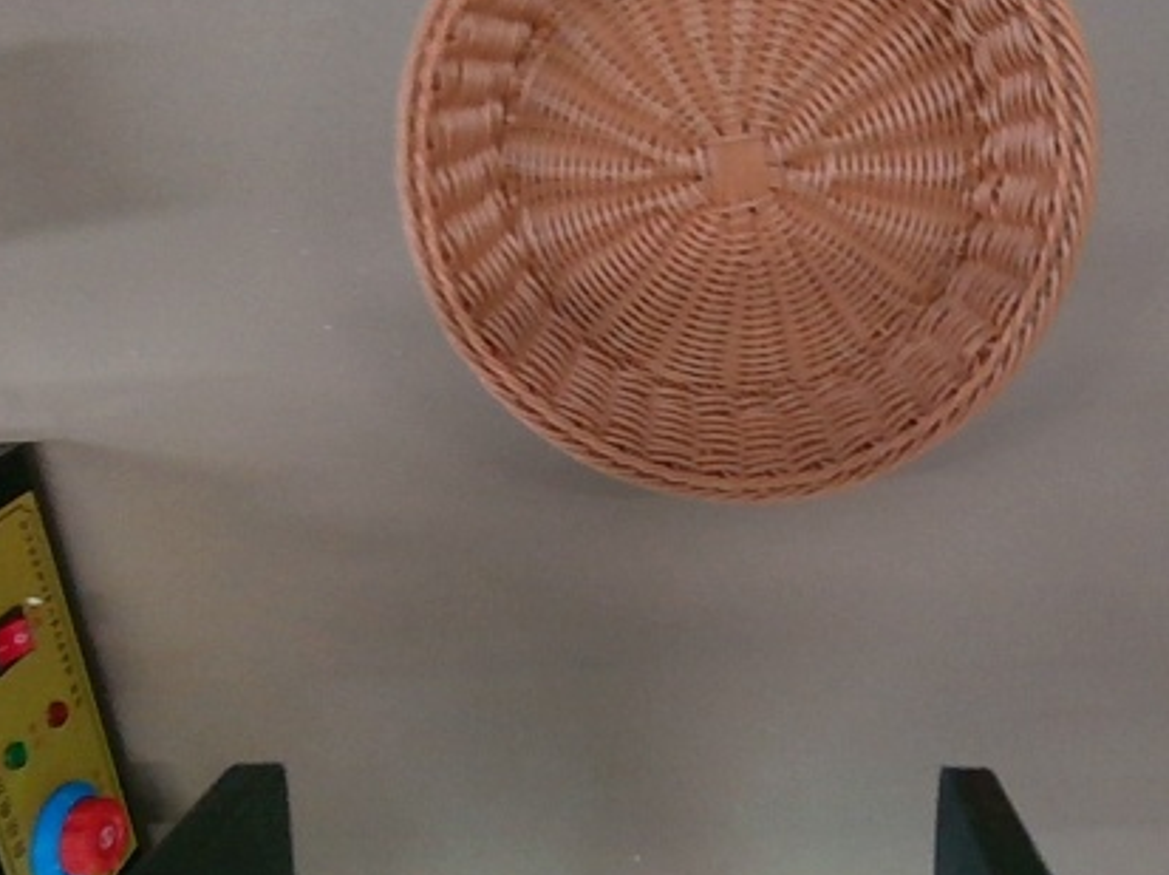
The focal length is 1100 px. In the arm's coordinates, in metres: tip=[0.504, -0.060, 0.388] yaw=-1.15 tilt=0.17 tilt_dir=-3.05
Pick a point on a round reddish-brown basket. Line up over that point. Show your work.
Round reddish-brown basket: pixel (748, 134)
Going straight down, the gripper lands at: (715, 288)
Offset right in the image ~ 0.016 m
Offset up in the image ~ 0.071 m
Image right, in the arm's axes = (cos(yaw), sin(yaw)) = (cos(-1.15), sin(-1.15)) = (0.408, -0.913)
Image up, in the arm's axes = (-sin(yaw), cos(yaw)) = (0.913, 0.408)
Move = offset right * image right + offset up * image up = 0.016 * (0.408, -0.913) + 0.071 * (0.913, 0.408) = (0.071, 0.014) m
Target = tip + move = (0.504, -0.060) + (0.071, 0.014) = (0.575, -0.046) m
Length of the move = sqrt(0.071**2 + 0.014**2) = 0.072 m
Lined up before moving (within 0.02 m)? 0.072 >= 0.02, so no
